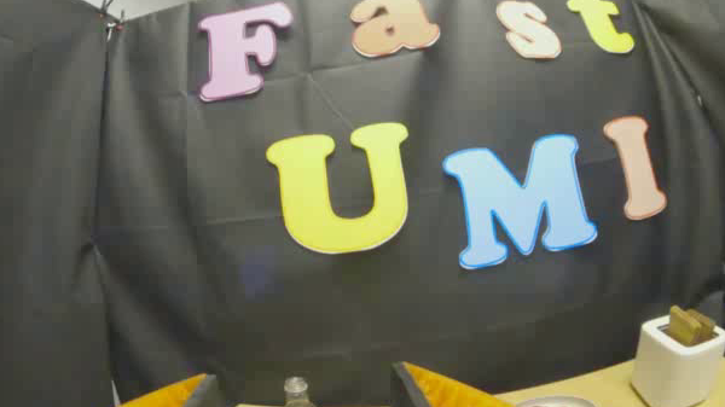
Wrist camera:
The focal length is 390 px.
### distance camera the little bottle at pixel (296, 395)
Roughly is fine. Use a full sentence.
In this image, the depth of the little bottle at pixel (296, 395) is roughly 58 centimeters.

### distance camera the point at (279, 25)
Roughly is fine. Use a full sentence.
In this image, the depth of the point at (279, 25) is roughly 103 centimeters.

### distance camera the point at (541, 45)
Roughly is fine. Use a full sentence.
In this image, the depth of the point at (541, 45) is roughly 97 centimeters.

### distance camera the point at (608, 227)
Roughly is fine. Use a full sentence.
In this image, the depth of the point at (608, 227) is roughly 86 centimeters.

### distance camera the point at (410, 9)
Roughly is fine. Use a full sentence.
In this image, the depth of the point at (410, 9) is roughly 101 centimeters.

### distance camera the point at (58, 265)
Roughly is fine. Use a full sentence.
In this image, the depth of the point at (58, 265) is roughly 77 centimeters.

